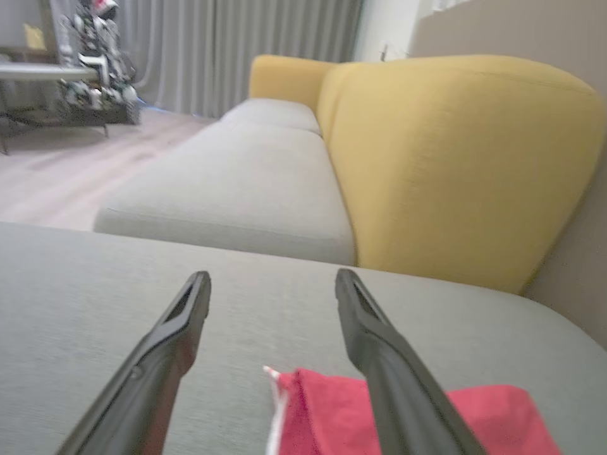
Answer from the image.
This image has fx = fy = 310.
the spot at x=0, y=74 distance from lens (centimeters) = 142.7
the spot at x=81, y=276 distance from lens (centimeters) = 32.5
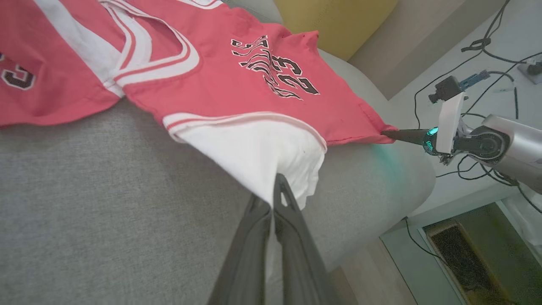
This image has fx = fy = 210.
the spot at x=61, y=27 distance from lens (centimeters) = 16.9
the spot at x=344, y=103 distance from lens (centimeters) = 40.8
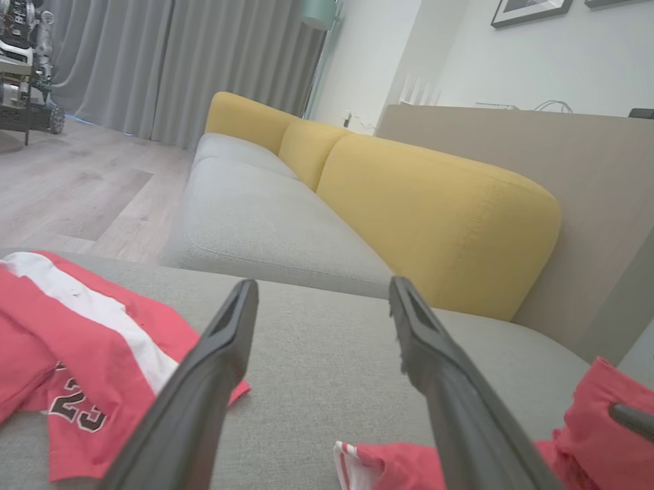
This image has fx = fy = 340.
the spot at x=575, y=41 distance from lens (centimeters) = 115.7
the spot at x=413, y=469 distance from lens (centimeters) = 24.4
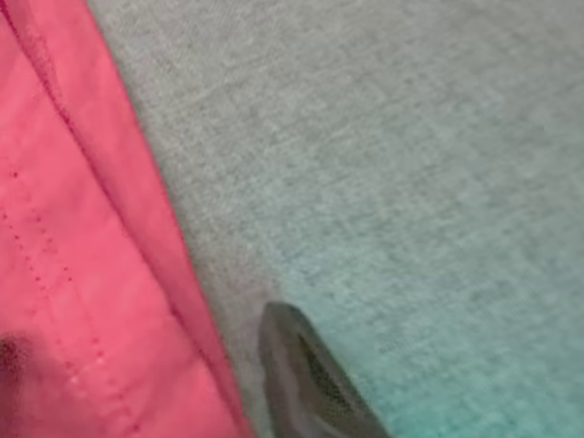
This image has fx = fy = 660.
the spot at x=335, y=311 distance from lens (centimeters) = 10.3
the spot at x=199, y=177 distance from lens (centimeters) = 11.4
